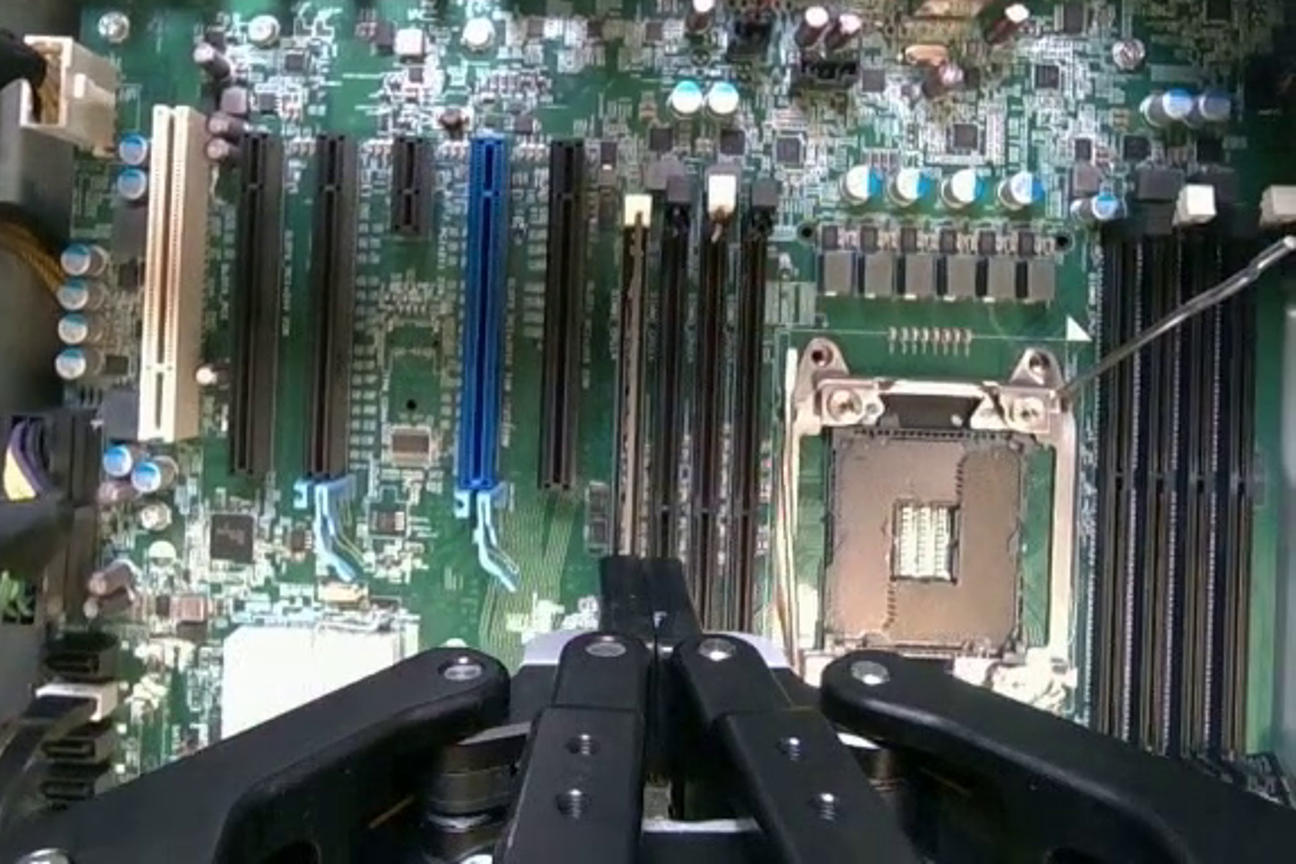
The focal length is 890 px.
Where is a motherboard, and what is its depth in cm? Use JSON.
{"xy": [470, 294], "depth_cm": 23.0}
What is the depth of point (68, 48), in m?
0.219
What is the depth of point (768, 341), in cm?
23.4
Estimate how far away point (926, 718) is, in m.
0.095
